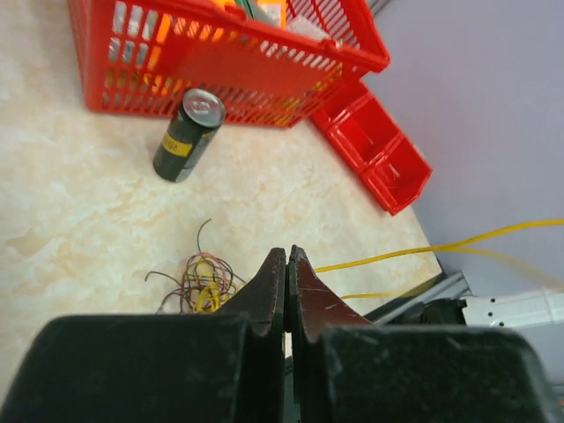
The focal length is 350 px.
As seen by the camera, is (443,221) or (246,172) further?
(443,221)

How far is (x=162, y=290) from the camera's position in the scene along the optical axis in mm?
450

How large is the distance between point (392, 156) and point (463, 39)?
304 millimetres

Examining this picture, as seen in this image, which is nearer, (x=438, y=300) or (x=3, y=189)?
(x=3, y=189)

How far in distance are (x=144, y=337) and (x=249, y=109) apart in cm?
59.1

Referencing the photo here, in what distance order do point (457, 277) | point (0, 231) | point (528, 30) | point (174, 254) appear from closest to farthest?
point (0, 231) → point (174, 254) → point (528, 30) → point (457, 277)

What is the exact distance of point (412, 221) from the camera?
844 millimetres

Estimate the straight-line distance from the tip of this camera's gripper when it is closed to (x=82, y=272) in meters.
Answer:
0.36

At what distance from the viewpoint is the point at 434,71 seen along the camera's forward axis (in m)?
0.84

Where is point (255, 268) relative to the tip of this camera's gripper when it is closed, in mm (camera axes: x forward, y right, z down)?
(392, -50, 69)

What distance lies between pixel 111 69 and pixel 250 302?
43.9 centimetres

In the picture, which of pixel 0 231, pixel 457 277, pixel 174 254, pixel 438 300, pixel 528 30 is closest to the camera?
pixel 0 231

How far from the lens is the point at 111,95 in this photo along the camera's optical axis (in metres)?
0.46

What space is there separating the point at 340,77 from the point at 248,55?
0.18 m

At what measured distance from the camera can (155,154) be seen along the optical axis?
0.52m

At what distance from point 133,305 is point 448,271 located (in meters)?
0.75

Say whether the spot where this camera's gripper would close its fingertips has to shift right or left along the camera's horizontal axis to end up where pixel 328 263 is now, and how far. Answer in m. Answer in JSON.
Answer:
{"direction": "right", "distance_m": 0.076}

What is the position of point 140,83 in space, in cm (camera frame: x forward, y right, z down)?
(45.2, -19.3, -17.1)

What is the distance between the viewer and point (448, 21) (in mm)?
801

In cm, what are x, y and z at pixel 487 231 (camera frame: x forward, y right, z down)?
(80.3, 47.3, 4.5)

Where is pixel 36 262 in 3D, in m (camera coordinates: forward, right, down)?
(0.385, -0.283, 0.057)

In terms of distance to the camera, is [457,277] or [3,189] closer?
[3,189]

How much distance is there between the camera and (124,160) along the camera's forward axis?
491mm

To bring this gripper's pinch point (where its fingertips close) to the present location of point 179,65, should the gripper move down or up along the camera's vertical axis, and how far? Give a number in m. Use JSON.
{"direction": "up", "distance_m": 0.207}

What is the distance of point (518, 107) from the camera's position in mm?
721

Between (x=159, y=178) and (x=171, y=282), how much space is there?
15.7 centimetres

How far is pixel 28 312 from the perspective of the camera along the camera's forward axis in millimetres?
363
